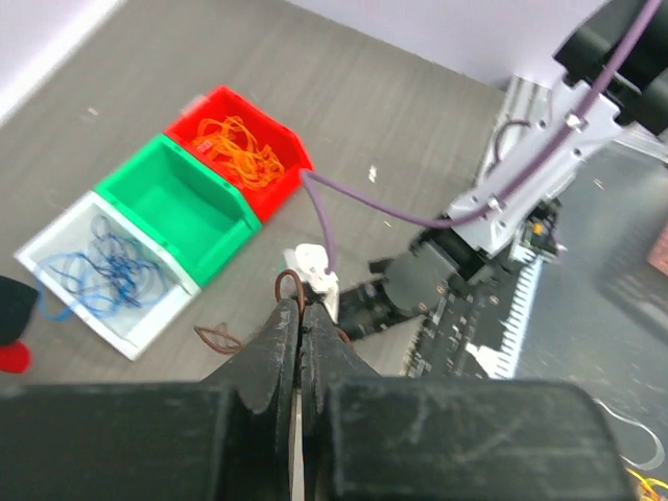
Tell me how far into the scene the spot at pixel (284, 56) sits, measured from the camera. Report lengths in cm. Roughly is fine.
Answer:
80 cm
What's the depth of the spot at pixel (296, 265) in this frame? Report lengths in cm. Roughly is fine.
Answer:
43 cm
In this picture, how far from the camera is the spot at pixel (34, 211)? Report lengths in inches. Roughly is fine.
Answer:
24 in
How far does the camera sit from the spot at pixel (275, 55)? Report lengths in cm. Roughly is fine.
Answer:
80 cm
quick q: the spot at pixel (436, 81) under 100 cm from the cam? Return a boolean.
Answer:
true
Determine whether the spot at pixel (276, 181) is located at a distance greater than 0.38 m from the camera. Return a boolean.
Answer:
true
